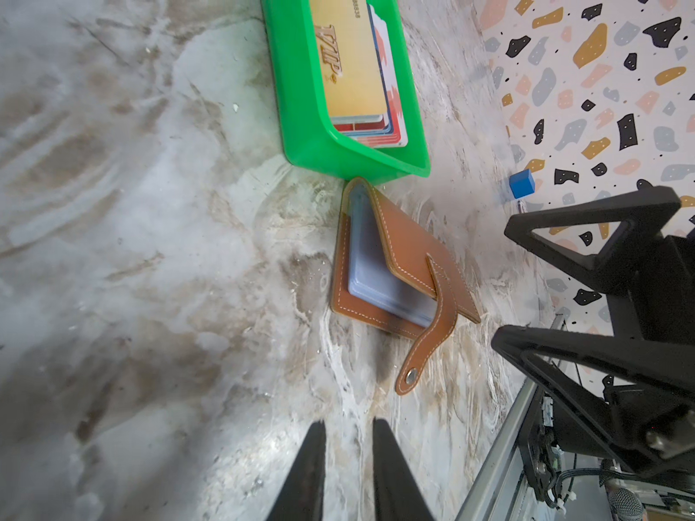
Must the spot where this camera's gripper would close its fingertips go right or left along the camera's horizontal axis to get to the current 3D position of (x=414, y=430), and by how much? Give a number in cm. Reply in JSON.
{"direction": "right", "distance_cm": 4.3}

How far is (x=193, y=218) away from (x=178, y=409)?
0.067m

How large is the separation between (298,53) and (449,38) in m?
0.394

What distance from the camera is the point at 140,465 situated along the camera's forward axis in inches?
3.57

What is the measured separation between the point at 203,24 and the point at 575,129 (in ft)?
2.240

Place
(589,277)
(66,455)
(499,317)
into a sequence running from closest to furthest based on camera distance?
(66,455) < (589,277) < (499,317)

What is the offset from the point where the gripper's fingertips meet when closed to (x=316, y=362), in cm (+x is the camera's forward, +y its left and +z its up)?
(5.2, 1.7, 0.5)

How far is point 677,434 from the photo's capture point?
0.362 ft

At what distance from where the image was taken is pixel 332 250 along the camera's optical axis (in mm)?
171

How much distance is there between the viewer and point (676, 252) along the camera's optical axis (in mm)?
159

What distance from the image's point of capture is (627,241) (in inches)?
6.86

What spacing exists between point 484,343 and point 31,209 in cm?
32.8

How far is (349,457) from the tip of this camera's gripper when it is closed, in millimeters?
69

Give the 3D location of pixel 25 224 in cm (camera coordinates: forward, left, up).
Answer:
(8.5, 9.3, 1.0)

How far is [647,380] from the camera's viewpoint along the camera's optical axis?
0.107 meters

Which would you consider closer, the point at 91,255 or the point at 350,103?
the point at 91,255

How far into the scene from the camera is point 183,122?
0.408 ft

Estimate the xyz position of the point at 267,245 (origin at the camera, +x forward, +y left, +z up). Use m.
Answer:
(0.141, 0.038, 0.006)

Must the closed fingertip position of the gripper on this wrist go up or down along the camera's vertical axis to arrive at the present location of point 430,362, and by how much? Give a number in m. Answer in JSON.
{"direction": "down", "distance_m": 0.020}

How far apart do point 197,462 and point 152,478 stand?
0.045 ft

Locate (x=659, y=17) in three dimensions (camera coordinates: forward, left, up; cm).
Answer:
(49.2, -51.1, 37.2)

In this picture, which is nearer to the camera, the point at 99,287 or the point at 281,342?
the point at 99,287

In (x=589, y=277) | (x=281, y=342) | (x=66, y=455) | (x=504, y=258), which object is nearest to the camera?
(x=66, y=455)

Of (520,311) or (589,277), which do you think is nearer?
(589,277)

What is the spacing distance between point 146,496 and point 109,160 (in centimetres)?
10.4

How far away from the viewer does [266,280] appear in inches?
5.36

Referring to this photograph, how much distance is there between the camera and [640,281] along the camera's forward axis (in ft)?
0.583
